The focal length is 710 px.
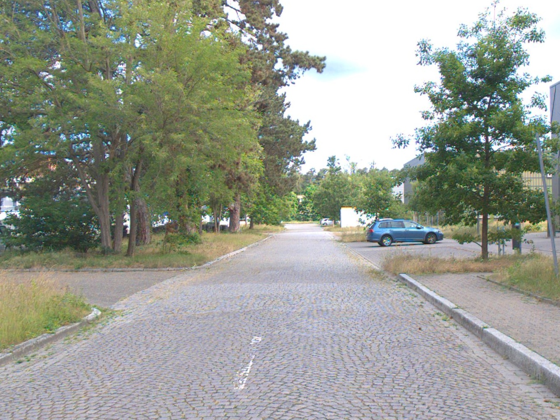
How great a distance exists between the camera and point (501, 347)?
8770 millimetres

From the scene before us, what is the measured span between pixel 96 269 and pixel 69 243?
4370 millimetres

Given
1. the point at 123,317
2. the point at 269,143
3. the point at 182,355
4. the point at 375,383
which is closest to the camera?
the point at 375,383

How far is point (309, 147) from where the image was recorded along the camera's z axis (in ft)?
212

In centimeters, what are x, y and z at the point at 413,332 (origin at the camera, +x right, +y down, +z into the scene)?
(188, 165, 991)

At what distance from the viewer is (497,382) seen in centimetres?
697

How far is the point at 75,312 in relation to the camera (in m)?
11.8

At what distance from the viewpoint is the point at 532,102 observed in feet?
61.0

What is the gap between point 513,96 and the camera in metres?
21.2

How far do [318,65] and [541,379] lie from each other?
31137mm

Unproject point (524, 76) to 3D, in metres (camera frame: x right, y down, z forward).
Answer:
(7.19, -3.74, 20.54)

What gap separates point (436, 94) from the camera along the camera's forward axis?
21.9 m

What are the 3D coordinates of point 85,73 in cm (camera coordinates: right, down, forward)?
(-700, -468, 2615)

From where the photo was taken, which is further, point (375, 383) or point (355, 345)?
point (355, 345)

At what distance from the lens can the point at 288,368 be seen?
729cm

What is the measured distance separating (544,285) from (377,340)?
5112mm

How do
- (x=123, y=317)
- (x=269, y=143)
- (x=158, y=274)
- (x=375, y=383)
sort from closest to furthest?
1. (x=375, y=383)
2. (x=123, y=317)
3. (x=158, y=274)
4. (x=269, y=143)

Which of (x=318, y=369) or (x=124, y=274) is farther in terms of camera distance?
(x=124, y=274)

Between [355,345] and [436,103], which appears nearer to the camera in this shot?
[355,345]

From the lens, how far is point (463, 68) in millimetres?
19866

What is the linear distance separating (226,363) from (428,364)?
221 cm

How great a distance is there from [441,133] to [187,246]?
15.7 m

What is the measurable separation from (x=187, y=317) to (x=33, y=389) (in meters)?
4.88
